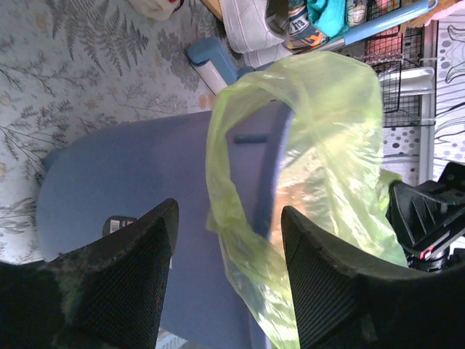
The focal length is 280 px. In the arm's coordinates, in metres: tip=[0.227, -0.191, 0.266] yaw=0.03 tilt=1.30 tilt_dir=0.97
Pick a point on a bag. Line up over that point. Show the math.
Bag: pixel (247, 241)
Spot straight below the gripper: (228, 208)
Offset right in the image: about -0.002 m
Offset up in the image: about -0.015 m
Image right, in the arm's axes = (cos(yaw), sin(yaw)) = (cos(0.03), sin(0.03)) = (1.000, 0.030)
Image up, in the arm's axes = (-sin(yaw), cos(yaw)) = (-0.030, 1.000)
Move = offset right * image right + offset up * image up = -0.002 * (1.000, 0.030) + (-0.015) * (-0.030, 1.000) = (-0.002, -0.015) m
Goal = tip + move = (0.227, -0.191) + (-0.002, -0.015) = (0.225, -0.206) m
Length of the move = sqrt((-0.002)^2 + (-0.015)^2) = 0.015 m
Lined up before moving (within 0.02 m)? 0.015 < 0.02, so yes
